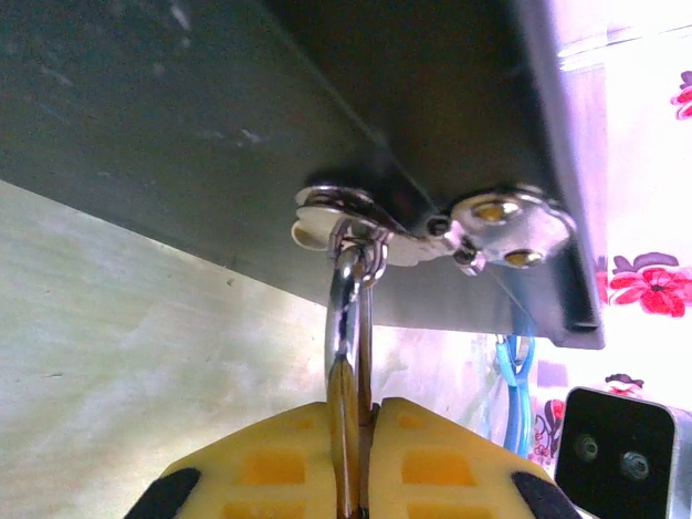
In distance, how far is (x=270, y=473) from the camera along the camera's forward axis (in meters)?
0.069

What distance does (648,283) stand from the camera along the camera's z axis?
0.573 metres

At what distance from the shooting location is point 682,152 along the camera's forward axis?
58.7cm

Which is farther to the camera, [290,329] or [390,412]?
[290,329]

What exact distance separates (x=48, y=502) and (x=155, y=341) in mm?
34

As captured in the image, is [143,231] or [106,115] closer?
[106,115]

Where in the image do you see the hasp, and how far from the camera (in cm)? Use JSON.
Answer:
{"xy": [347, 213], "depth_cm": 6.3}

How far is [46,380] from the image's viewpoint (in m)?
0.079

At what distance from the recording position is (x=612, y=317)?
585mm

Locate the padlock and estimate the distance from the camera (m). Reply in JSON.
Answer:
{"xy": [347, 462], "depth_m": 0.065}

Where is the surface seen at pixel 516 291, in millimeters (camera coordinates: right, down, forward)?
(42, 8, 106)

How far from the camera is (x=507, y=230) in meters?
0.063

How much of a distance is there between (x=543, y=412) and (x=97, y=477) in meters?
0.631

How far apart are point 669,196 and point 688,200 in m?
0.021

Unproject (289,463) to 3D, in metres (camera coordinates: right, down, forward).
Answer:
(-0.009, 0.032, 0.069)

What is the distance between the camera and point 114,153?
5.9 centimetres

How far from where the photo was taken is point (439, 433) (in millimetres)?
75

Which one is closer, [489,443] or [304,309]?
[489,443]

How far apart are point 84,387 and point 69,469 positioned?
0.015 metres
